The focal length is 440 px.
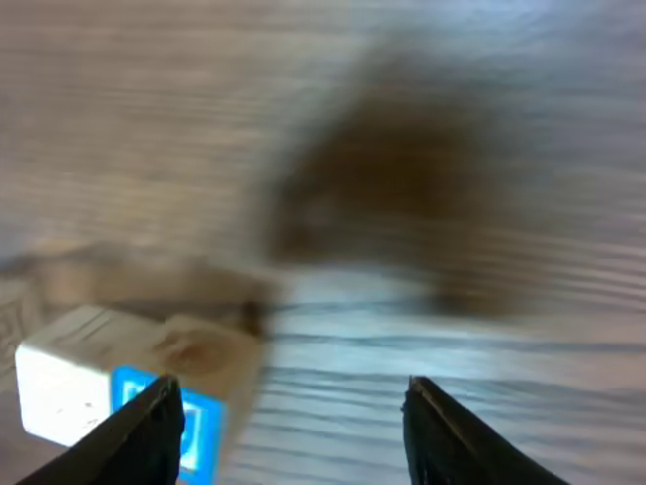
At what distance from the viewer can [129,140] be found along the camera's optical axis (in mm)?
119

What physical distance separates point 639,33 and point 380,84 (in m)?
0.050

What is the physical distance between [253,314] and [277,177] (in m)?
0.041

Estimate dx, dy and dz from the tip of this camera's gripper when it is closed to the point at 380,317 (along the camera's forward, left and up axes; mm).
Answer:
(24, -22, 14)

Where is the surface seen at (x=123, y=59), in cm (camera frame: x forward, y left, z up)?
(11.2, 5.3, 4.9)

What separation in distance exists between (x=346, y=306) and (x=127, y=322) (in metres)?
0.067

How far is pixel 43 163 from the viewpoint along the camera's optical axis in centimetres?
12.7

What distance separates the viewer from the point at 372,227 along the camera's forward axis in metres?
0.112

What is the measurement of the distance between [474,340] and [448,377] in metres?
0.013

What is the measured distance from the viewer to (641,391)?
0.110 metres

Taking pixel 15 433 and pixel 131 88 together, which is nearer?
pixel 131 88

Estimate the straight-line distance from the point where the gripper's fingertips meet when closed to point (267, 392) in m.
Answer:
0.042

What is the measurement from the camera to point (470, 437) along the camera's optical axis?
68mm

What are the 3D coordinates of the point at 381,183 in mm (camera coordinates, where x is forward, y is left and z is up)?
(108, -14, 14)

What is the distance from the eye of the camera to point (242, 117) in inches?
4.34

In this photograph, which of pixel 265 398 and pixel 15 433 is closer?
pixel 265 398

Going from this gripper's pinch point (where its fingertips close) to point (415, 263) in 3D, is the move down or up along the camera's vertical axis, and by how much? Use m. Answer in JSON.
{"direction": "up", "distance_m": 0.029}

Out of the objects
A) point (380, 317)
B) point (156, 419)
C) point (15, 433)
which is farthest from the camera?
point (15, 433)

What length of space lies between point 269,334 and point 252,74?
0.072 m

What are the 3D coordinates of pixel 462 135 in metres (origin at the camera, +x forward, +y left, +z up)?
(0.101, -0.031, 0.024)

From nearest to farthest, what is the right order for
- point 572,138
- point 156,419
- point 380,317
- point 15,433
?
point 156,419, point 572,138, point 380,317, point 15,433

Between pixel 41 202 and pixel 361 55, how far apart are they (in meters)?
0.107

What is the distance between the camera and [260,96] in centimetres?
10.8

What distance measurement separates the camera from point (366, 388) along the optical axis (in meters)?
0.126

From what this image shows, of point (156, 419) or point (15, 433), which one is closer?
point (156, 419)

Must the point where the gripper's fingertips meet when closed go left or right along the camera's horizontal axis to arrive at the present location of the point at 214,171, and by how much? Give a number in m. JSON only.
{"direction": "left", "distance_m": 0.022}

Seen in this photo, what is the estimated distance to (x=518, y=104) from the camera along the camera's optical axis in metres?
0.097
